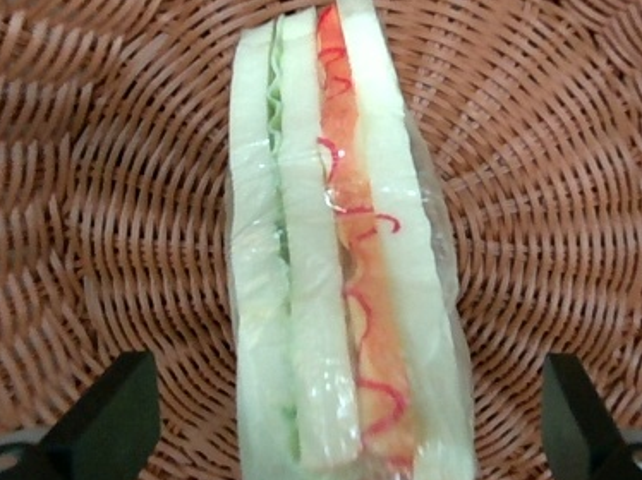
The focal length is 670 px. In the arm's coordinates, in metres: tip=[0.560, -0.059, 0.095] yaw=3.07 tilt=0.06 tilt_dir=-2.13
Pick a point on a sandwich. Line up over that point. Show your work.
Sandwich: at (340, 247)
Spot straight below the gripper: (355, 365)
Error right in the image ≈ -0.002 m
Error up in the image ≈ 0.032 m
Image right, in the arm's axes = (cos(yaw), sin(yaw)) = (cos(3.07), sin(3.07)) = (-0.997, 0.072)
Image up, in the arm's axes = (-sin(yaw), cos(yaw)) = (-0.072, -0.997)
Move = error right · image right + error up · image up = -0.002 · (-0.997, 0.072) + 0.032 · (-0.072, -0.997) = (0.000, -0.032) m
New position = tip + move = (0.560, -0.059) + (0.000, -0.032) = (0.560, -0.091) m
Length of the move = √(0.000² + (-0.032)²) = 0.032 m
Lined up already (within 0.02 m)? 0.032 ≥ 0.02, so no
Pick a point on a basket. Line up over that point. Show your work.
Basket: at (623, 127)
Spot straight below the gripper: (355, 365)
Error right in the image ≈ 0.095 m
Error up in the image ≈ 0.052 m
Image right, in the arm's axes = (cos(yaw), sin(yaw)) = (cos(3.07), sin(3.07)) = (-0.997, 0.072)
Image up, in the arm's axes = (-sin(yaw), cos(yaw)) = (-0.072, -0.997)
Move = error right · image right + error up · image up = 0.095 · (-0.997, 0.072) + 0.052 · (-0.072, -0.997) = (-0.098, -0.045) m
New position = tip + move = (0.560, -0.059) + (-0.098, -0.045) = (0.462, -0.104) m
Length of the move = √((-0.098)² + (-0.045)²) = 0.108 m
Lined up already (within 0.02 m)? 0.108 ≥ 0.02, so no
